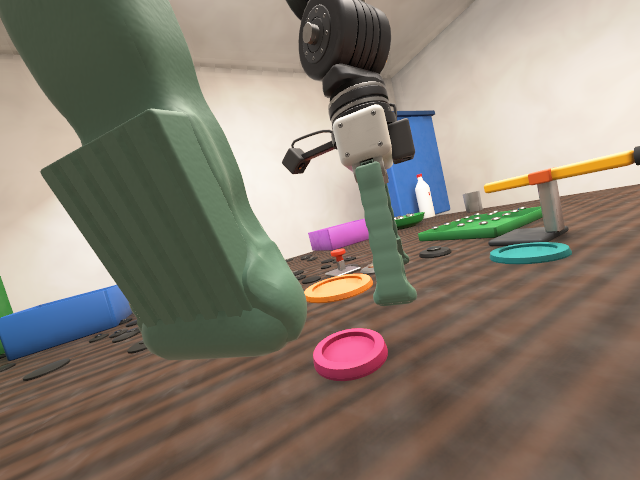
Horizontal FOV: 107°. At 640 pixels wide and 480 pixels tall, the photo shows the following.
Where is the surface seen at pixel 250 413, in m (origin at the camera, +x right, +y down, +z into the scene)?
(-0.072, 0.181, 0.248)

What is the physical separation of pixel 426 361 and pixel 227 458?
0.690 feet

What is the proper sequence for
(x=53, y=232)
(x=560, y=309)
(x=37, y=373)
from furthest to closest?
(x=53, y=232), (x=37, y=373), (x=560, y=309)

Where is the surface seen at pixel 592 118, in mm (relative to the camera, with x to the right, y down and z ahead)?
(2106, -939, 1843)

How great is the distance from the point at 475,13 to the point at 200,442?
11.720ft

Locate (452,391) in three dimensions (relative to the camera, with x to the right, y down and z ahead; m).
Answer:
(0.119, 0.136, 0.214)

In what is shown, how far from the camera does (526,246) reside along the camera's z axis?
0.551 metres

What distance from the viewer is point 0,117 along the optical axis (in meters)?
1.692

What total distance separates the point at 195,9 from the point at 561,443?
2.623 meters

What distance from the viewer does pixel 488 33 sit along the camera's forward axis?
2.270m

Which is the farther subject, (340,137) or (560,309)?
(560,309)

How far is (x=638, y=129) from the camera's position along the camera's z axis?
65.91 inches

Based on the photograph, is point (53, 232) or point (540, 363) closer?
point (540, 363)

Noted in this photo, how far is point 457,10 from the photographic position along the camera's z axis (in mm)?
2370

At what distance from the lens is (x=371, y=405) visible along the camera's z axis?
0.220 metres

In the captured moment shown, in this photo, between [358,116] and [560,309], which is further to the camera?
[560,309]

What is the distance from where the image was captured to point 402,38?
2.578m

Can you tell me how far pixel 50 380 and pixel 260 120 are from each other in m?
2.548

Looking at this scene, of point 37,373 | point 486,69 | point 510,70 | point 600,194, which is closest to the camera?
point 37,373

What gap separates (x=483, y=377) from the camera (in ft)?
0.725

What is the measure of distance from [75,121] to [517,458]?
0.833 feet

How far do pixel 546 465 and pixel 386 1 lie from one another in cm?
295.3

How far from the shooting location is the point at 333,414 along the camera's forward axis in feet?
0.725
